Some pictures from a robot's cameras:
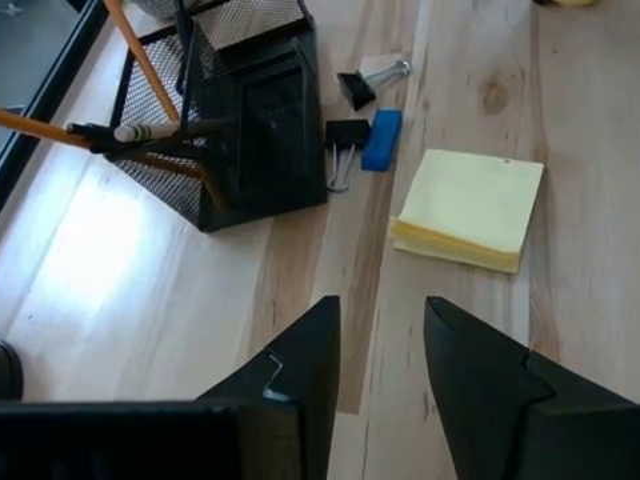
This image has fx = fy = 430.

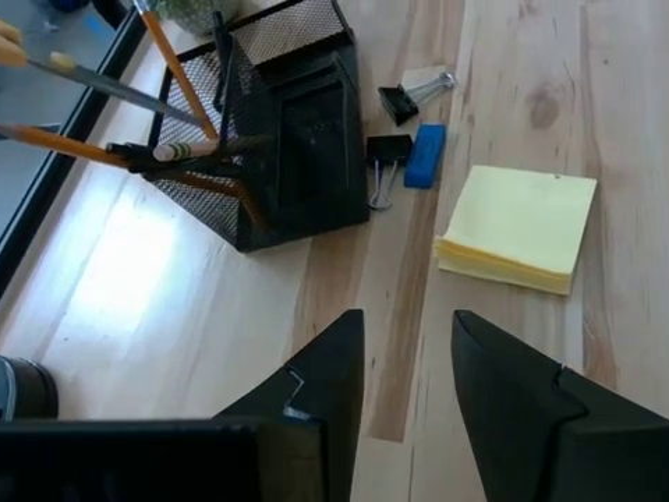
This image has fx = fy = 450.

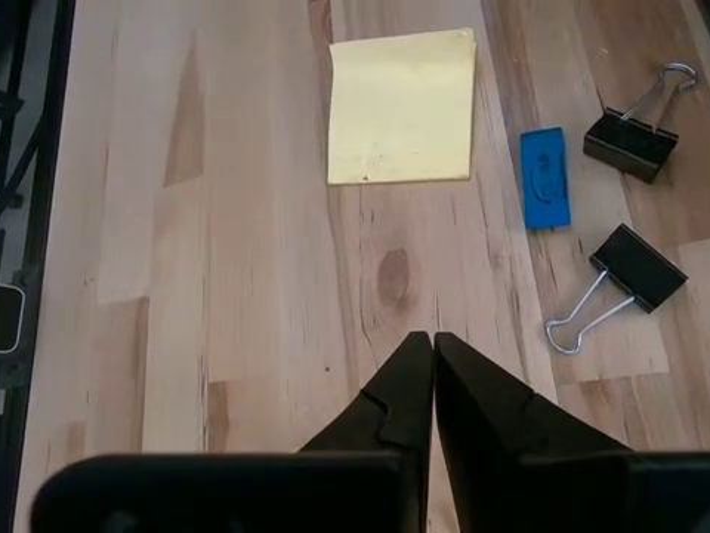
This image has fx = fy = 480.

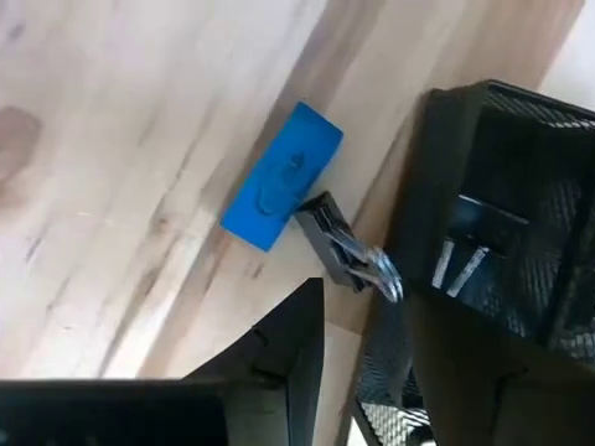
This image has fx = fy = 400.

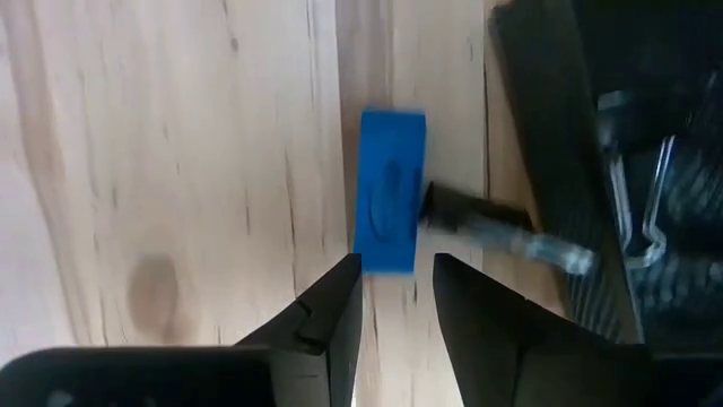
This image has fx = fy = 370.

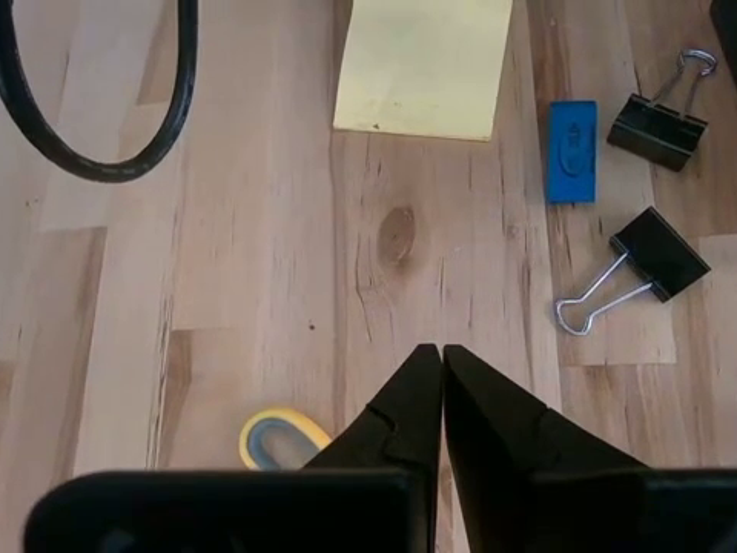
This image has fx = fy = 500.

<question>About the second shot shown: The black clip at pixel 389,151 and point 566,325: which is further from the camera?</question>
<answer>The black clip at pixel 389,151</answer>
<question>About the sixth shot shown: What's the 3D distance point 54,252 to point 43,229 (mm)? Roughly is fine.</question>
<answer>About 17 millimetres</answer>
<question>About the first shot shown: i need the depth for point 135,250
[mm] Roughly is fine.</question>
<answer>About 364 millimetres</answer>
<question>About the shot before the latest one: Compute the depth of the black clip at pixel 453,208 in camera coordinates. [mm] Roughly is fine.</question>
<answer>About 112 millimetres</answer>
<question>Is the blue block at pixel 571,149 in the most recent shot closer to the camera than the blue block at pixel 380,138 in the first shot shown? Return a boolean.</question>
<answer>True</answer>
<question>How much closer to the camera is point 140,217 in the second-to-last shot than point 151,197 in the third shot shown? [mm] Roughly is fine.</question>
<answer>201 millimetres</answer>
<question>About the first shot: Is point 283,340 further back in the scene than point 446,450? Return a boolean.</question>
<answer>False</answer>
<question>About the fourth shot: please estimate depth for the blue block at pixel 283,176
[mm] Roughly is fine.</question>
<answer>About 135 millimetres</answer>
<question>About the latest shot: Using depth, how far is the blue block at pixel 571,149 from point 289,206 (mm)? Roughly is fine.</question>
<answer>About 130 millimetres</answer>
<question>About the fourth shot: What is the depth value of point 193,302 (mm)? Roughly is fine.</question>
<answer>About 144 millimetres</answer>
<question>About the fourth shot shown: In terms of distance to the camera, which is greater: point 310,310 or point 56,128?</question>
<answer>Point 56,128</answer>
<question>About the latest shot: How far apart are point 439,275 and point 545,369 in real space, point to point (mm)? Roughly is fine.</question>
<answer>About 58 millimetres</answer>
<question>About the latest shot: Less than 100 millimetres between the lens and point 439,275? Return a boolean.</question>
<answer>False</answer>
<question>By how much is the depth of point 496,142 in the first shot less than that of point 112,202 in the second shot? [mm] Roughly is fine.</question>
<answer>165 millimetres</answer>
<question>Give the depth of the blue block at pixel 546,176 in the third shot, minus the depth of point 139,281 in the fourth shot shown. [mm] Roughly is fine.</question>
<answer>69 millimetres</answer>
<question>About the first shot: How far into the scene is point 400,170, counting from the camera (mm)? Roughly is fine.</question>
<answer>About 303 millimetres</answer>
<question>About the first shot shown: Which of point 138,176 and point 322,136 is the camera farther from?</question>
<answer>Point 322,136</answer>
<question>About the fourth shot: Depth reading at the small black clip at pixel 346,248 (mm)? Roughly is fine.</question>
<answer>About 137 millimetres</answer>
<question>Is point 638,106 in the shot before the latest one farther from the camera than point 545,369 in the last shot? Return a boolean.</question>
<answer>False</answer>
